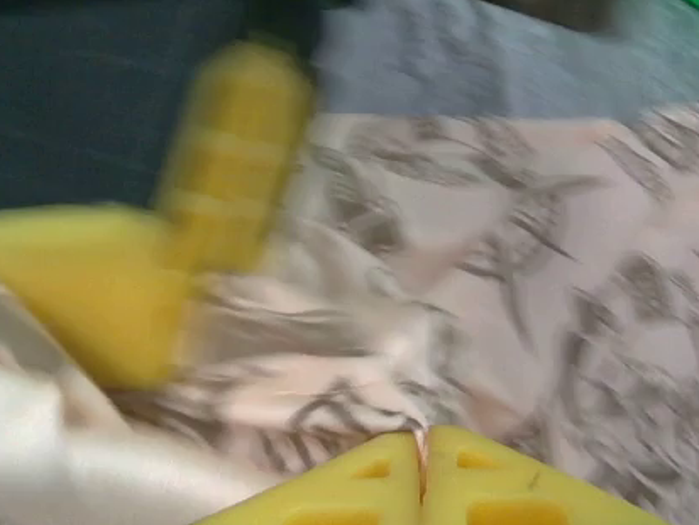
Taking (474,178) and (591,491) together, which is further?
(474,178)

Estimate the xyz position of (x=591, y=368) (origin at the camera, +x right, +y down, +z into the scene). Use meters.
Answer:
(0.095, 0.041, 0.254)

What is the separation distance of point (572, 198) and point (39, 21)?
0.235 metres

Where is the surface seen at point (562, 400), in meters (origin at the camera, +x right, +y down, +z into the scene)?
(0.081, 0.052, 0.247)

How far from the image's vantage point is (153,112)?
0.312ft

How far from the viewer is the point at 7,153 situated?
0.101 meters

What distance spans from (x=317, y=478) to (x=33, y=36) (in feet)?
0.248

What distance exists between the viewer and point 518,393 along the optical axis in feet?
0.800

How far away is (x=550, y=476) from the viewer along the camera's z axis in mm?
77

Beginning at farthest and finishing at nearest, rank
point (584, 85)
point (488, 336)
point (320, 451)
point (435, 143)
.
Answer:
point (584, 85)
point (435, 143)
point (488, 336)
point (320, 451)

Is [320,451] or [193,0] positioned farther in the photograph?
[320,451]

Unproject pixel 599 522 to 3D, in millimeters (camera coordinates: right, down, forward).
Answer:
(25, 26, 66)

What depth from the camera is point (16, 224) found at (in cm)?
10.0

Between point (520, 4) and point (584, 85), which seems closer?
point (520, 4)

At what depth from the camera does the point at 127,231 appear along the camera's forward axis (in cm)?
9.7

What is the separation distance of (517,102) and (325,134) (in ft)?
0.386

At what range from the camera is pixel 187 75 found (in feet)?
0.314

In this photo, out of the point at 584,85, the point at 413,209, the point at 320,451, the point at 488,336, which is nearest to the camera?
the point at 320,451

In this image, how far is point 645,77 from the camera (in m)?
0.398

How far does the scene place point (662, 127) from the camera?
31.8cm

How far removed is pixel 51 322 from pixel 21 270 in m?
0.012

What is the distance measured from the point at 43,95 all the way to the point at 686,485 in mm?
256

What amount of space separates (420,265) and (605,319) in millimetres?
79
